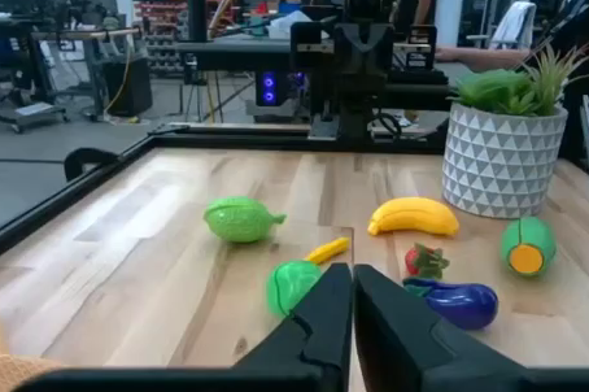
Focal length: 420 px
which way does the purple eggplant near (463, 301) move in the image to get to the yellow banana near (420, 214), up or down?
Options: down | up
up
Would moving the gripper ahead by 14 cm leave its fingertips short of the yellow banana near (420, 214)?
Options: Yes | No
Yes
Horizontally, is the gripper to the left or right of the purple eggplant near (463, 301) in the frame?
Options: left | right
left
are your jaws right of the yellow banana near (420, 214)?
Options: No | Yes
No
